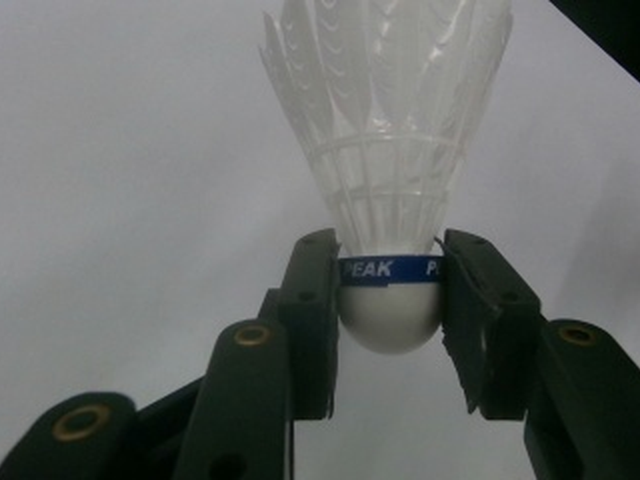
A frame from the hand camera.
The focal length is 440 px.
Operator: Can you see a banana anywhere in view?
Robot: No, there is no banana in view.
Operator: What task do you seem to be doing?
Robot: Gripping a shuttlecock
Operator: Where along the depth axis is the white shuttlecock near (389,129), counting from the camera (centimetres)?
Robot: 7.7
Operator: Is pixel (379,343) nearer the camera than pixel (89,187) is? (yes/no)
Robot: yes
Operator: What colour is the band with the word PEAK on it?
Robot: Blue
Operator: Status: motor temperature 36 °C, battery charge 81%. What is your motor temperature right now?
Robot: My motor temperature is 36 °C.
